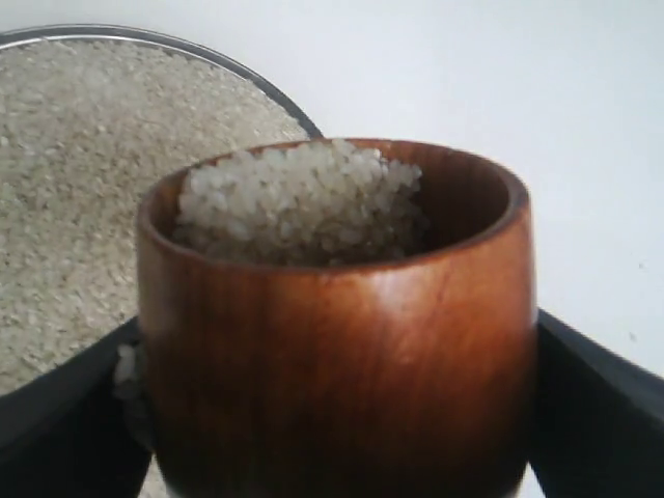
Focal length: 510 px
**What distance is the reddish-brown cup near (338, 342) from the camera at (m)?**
0.067m from the camera.

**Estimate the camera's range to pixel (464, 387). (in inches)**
Pixel (464, 387) sits about 2.9in away.

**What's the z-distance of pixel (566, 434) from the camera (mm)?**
Maybe 89mm.

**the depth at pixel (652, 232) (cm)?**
34.8cm or so.

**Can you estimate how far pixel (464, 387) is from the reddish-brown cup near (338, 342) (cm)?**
2.1cm

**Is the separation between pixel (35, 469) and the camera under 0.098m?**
yes

